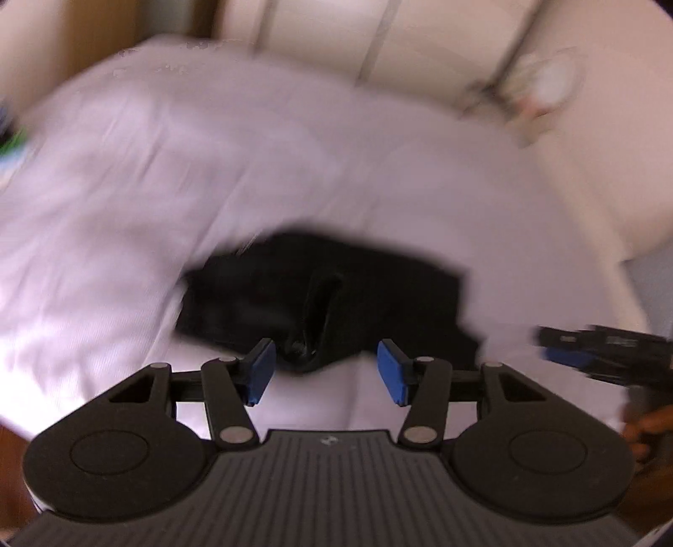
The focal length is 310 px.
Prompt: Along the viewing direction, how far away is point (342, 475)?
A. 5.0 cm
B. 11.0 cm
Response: A.

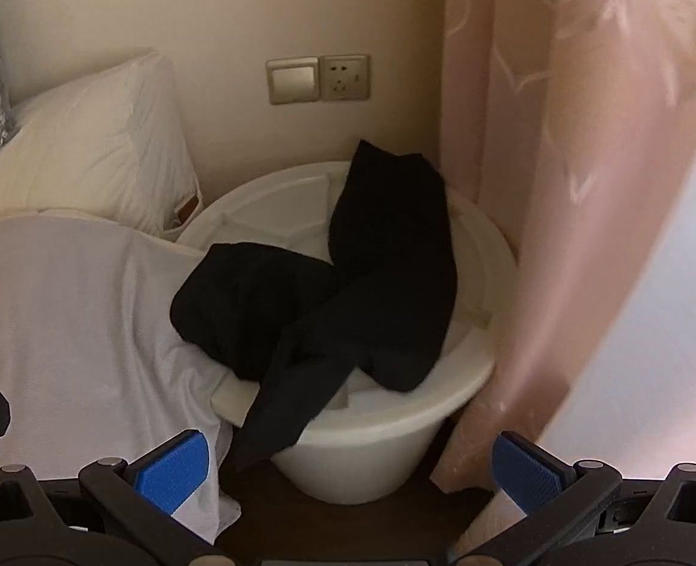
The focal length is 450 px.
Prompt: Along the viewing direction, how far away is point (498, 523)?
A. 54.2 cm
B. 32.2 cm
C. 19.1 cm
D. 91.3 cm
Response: A.

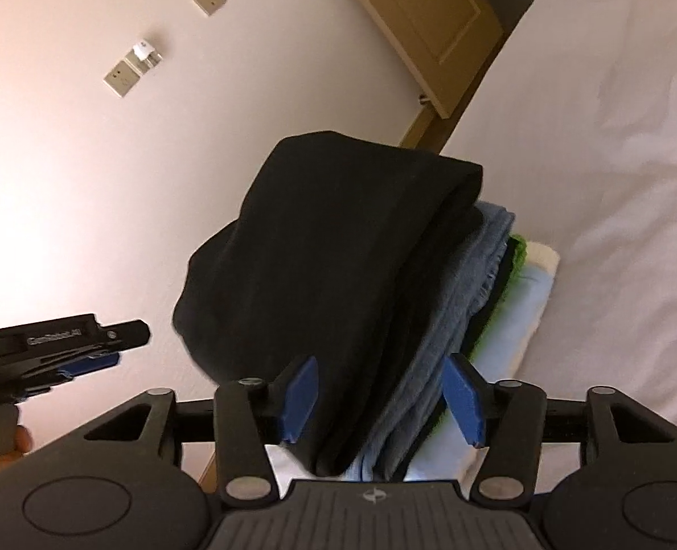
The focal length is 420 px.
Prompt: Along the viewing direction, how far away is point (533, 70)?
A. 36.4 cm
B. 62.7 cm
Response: B.

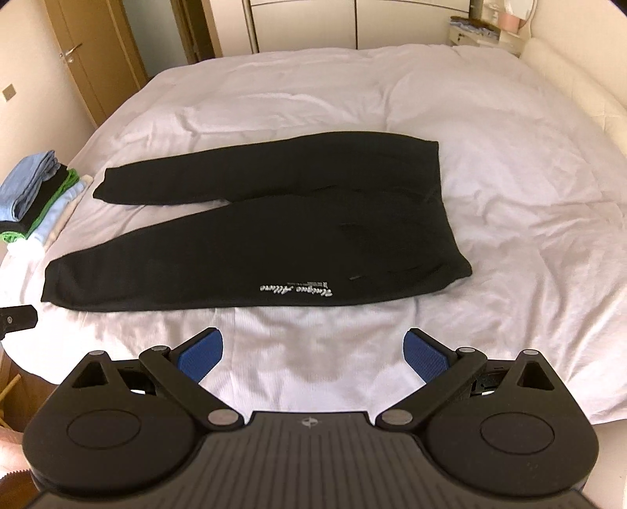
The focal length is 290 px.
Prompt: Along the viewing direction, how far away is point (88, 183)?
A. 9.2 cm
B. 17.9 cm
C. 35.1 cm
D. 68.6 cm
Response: D.

